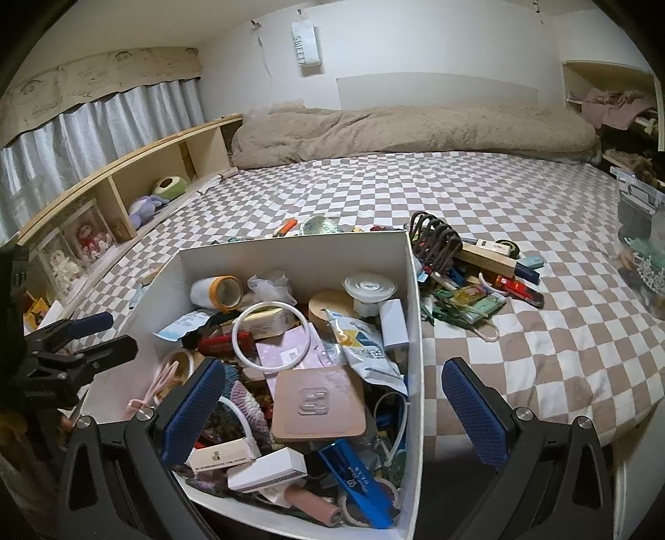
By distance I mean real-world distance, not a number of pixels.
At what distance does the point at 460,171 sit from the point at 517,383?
0.753 m

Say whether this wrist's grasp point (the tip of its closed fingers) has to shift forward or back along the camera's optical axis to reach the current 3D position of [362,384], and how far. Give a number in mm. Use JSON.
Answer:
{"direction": "forward", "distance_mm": 66}

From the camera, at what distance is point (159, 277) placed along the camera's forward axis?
0.281 meters

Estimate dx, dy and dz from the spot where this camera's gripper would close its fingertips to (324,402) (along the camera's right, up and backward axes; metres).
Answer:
(-0.009, -0.055, -0.058)

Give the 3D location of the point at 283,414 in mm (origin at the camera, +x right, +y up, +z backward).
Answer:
(-41, -103, -186)

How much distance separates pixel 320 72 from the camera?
3.423 feet

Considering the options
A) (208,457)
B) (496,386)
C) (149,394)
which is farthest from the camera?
(149,394)

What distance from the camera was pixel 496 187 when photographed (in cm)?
59.9

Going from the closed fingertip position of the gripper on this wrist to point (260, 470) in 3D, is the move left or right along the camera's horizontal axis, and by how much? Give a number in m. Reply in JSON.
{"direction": "left", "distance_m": 0.055}

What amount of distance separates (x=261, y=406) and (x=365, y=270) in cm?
18.0

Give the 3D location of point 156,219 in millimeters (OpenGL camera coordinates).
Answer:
(-673, 252, -770)

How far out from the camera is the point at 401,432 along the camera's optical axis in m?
0.181

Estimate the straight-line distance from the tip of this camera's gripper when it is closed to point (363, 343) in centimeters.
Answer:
8.7

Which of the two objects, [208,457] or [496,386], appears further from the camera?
[496,386]

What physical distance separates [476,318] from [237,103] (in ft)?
5.533

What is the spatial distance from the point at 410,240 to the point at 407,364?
0.655 ft

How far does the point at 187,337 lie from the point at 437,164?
91.4cm

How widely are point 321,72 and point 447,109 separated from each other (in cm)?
70.2

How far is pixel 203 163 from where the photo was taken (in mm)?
1167

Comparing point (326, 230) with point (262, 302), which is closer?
point (262, 302)

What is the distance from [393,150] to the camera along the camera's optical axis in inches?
39.04

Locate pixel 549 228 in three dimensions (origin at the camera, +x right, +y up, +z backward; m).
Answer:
(0.468, 0.125, -0.404)

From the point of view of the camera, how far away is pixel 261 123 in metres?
1.065

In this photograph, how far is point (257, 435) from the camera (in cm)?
19.5

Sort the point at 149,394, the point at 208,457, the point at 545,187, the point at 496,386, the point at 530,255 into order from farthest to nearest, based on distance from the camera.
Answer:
1. the point at 545,187
2. the point at 530,255
3. the point at 149,394
4. the point at 496,386
5. the point at 208,457

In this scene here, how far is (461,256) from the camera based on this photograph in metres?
0.344

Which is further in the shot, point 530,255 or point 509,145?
point 509,145
